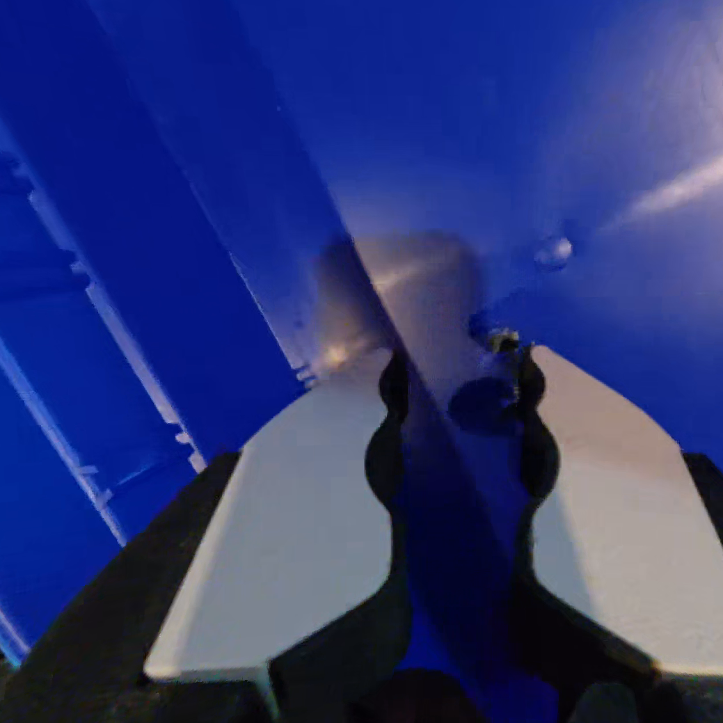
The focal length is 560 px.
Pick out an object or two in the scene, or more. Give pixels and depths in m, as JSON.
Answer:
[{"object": "bolt", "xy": [506, 342], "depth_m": 0.159}]

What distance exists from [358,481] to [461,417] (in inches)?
3.63

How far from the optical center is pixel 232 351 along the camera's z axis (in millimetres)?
178

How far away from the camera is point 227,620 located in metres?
0.07

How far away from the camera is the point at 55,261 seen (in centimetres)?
15.0

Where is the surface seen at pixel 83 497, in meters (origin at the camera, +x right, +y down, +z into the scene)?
(-0.057, 0.030, 0.131)

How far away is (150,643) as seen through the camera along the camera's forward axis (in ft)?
0.23

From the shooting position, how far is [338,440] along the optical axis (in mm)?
99

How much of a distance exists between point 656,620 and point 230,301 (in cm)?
15.3

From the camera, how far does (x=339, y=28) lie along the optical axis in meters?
0.16

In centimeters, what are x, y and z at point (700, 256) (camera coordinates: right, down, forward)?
(9.1, -2.8, 13.7)

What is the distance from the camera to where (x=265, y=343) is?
0.19 meters

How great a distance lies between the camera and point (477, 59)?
150 millimetres
